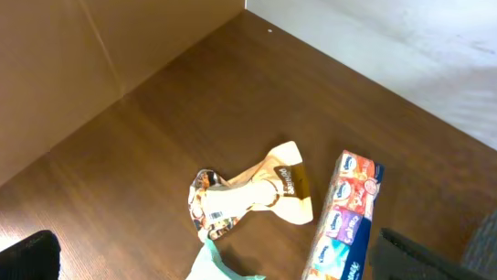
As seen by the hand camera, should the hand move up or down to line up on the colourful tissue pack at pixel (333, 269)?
In the picture, down.
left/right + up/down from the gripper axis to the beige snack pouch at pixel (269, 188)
Aligning the claw with the beige snack pouch at pixel (269, 188) in gripper coordinates takes 7.4 cm right and 22.8 cm down.
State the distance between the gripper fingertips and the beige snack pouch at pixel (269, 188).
About 43.1 cm from the beige snack pouch at pixel (269, 188).
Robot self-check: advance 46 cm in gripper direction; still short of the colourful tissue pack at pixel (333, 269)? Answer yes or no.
No
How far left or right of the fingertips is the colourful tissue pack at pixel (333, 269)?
Something like 15.8 cm right.
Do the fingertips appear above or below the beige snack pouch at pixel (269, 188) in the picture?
In the picture, the fingertips are below the beige snack pouch at pixel (269, 188).
